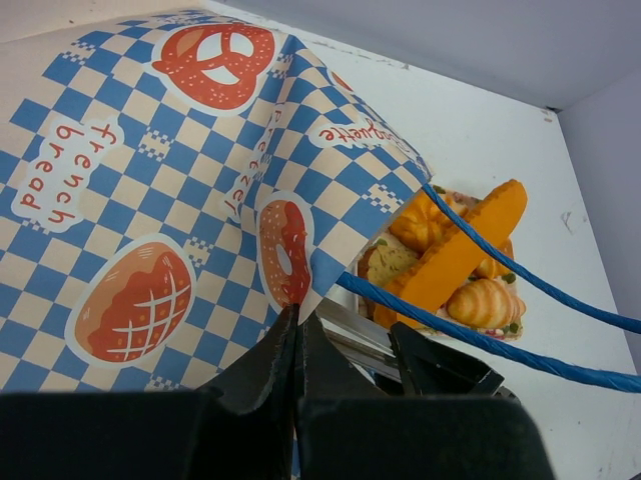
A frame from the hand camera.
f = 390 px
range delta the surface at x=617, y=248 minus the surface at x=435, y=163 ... 7.6 in
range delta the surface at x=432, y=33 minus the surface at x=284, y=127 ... 17.1 in
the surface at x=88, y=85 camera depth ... 6.8 in
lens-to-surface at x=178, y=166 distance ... 7.2 in
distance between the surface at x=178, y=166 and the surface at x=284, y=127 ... 2.1 in
